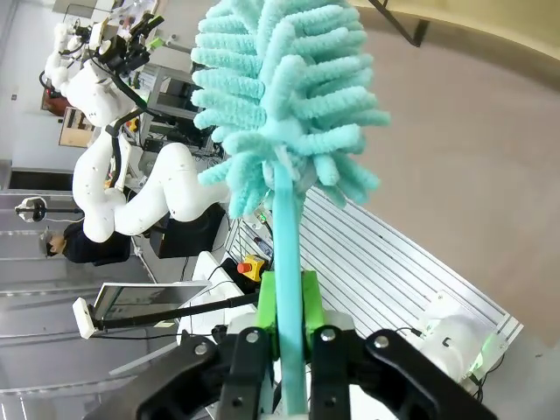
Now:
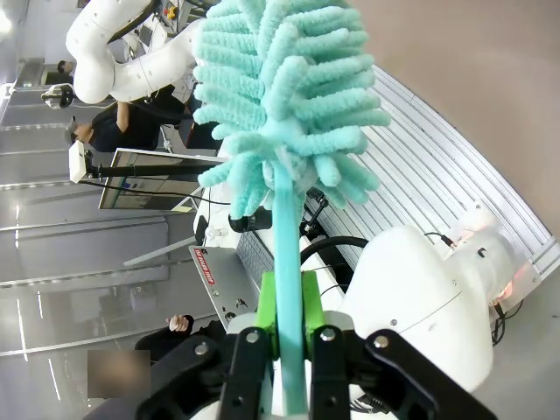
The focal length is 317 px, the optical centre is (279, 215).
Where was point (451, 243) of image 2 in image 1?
[420, 334]
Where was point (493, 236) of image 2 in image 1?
[457, 322]
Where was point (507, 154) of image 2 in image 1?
[460, 244]
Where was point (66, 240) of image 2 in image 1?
[48, 349]
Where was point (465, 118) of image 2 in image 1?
[417, 218]
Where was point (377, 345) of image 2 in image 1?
on the gripper
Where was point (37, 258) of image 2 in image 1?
[21, 367]
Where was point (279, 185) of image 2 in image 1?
moved
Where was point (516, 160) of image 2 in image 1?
[469, 247]
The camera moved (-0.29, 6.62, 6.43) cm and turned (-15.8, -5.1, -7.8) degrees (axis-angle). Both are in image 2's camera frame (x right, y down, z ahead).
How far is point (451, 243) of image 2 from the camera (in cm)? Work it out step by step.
Match in image 1: (420, 334)
Lens distortion: too large to triangulate
Depth ≈ 53.0 cm
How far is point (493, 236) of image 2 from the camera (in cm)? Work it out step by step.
Match in image 1: (457, 322)
Lens distortion: too large to triangulate
Depth ≈ 43.9 cm
